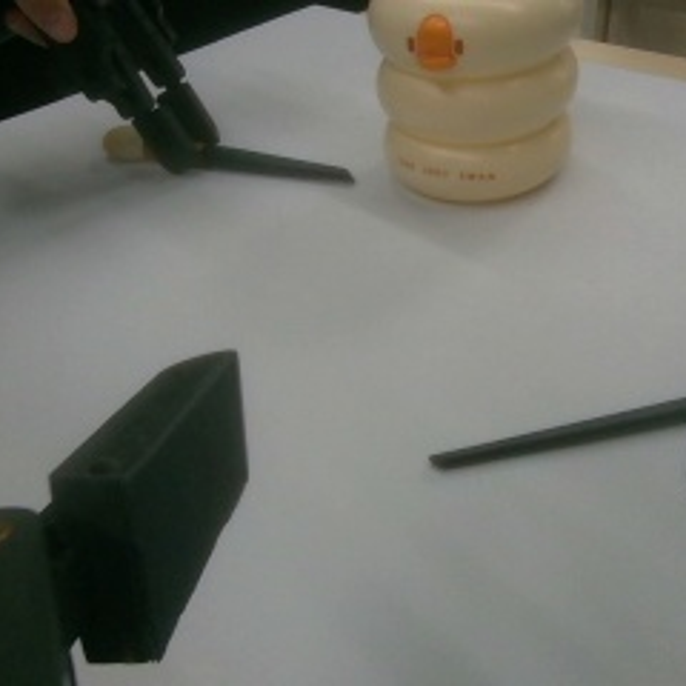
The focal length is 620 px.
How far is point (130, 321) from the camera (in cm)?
28.1
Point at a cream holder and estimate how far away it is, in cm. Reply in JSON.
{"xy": [478, 98], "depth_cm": 28.2}
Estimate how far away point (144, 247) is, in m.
0.324
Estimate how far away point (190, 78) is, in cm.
49.6
